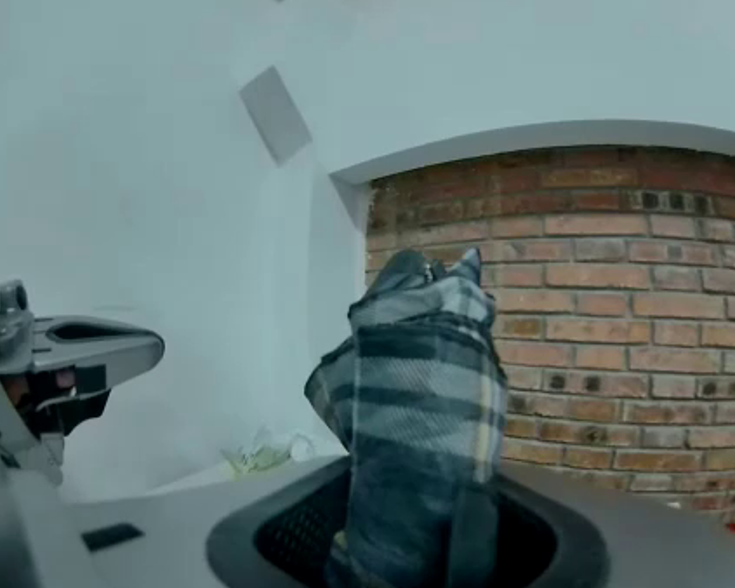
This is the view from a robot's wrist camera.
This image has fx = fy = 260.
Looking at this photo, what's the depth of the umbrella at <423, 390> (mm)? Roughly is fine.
77 millimetres
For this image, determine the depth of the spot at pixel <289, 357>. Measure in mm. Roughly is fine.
641 millimetres
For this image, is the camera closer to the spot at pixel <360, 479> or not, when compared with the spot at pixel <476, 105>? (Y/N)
Y
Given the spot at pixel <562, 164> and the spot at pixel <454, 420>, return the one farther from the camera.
the spot at pixel <562, 164>
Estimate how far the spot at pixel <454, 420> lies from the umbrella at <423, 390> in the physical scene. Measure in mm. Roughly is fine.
14 millimetres
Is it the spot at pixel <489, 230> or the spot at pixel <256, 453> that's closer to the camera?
the spot at pixel <256, 453>
